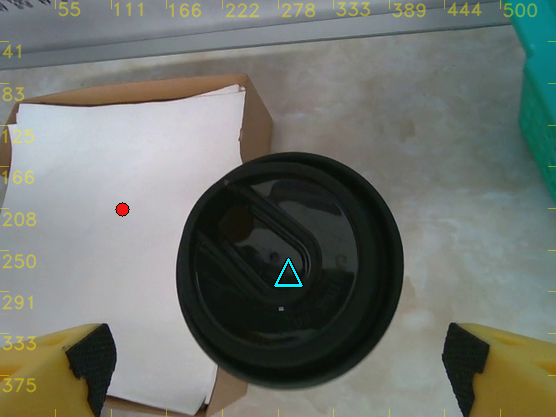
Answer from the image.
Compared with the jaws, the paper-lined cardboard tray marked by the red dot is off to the left.
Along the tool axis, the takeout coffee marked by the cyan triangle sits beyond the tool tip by 0.027 m.
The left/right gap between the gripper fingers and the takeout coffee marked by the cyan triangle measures 0.003 m to the right.
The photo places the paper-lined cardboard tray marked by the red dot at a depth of 0.238 m.
